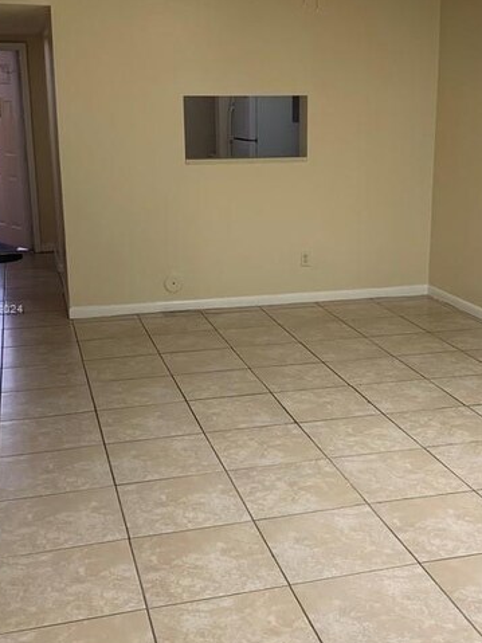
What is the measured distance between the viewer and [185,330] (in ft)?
17.0

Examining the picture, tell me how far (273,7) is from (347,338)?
2255mm

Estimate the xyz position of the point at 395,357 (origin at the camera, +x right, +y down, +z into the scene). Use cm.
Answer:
(89, 21, 459)

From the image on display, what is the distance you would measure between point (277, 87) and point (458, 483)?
3316 millimetres

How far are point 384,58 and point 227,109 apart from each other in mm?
2315

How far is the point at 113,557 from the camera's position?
2.58 metres

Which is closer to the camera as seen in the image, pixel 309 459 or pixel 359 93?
pixel 309 459

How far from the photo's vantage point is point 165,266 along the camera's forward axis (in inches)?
219

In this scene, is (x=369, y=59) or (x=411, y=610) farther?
(x=369, y=59)

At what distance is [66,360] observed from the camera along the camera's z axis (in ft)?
15.1

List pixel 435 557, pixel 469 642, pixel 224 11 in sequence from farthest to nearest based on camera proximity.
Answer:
1. pixel 224 11
2. pixel 435 557
3. pixel 469 642

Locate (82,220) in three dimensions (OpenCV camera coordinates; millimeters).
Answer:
(-1038, -663, 5342)

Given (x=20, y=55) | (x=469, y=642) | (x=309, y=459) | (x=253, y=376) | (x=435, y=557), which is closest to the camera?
(x=469, y=642)

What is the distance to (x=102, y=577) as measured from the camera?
2473 millimetres

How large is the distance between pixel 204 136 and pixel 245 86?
2472mm

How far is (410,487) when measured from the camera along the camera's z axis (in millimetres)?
2992

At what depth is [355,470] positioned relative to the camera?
3151 millimetres

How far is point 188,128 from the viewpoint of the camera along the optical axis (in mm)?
7577

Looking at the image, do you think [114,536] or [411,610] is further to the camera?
[114,536]

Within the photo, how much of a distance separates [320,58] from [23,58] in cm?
316

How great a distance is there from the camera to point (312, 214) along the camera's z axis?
5.74 metres

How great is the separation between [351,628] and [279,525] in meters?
0.59

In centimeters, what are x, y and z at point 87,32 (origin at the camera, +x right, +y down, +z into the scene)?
(-95, -180, 505)
